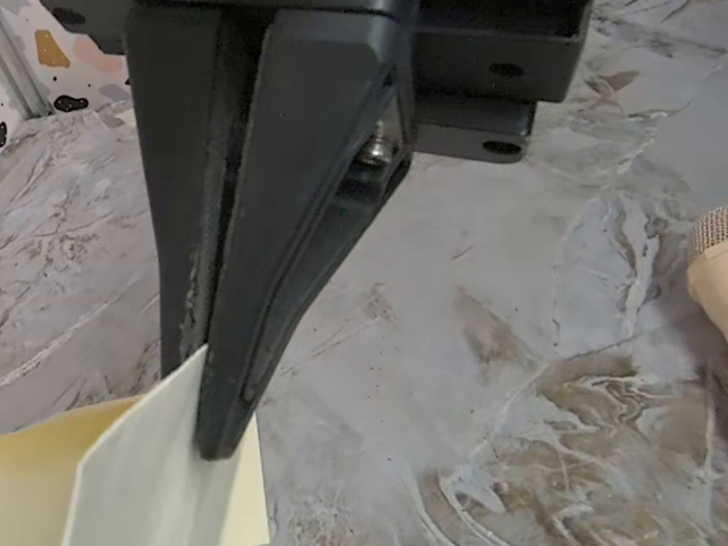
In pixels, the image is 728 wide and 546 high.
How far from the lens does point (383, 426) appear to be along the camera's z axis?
456 mm

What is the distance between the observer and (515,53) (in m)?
0.160

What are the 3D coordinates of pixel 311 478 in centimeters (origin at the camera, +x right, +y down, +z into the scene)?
(-3.1, 10.4, 44.1)

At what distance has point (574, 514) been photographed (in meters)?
0.410

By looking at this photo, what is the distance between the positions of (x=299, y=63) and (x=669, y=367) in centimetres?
36.0

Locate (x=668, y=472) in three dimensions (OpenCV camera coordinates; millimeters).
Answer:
(121, 80, 419)

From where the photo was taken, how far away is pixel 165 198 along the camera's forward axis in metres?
0.141

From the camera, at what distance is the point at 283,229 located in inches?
5.48

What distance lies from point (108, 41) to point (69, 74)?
775 mm

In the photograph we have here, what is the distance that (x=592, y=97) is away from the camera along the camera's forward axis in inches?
24.03

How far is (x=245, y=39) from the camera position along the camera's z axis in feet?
0.476

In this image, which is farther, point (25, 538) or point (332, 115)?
point (25, 538)

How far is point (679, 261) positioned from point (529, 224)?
0.077 meters

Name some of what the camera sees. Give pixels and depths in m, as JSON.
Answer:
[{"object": "pale yellow envelope", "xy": [5, 501], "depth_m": 0.462}]

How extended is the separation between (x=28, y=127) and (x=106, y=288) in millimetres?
331

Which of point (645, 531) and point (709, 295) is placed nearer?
point (645, 531)

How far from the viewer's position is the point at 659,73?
0.613 meters

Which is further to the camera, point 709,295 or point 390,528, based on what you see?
point 709,295
